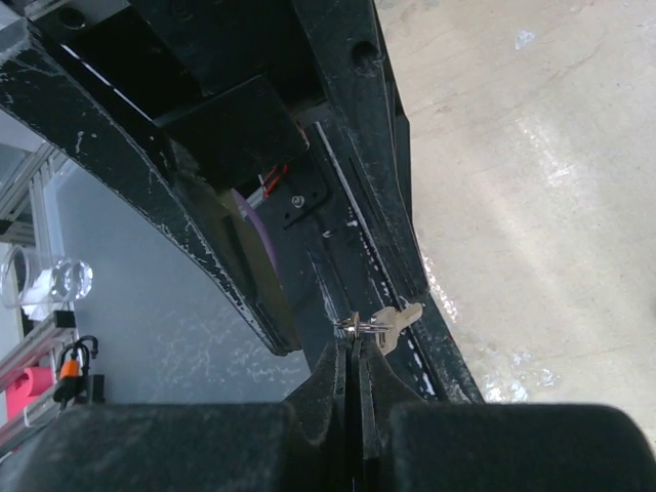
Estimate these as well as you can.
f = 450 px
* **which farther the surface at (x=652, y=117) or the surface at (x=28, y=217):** surface at (x=28, y=217)
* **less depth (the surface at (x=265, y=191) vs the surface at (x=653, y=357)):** surface at (x=653, y=357)
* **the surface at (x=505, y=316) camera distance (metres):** 0.346
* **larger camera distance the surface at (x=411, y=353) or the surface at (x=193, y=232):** surface at (x=411, y=353)
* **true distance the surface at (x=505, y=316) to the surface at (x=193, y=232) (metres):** 0.281
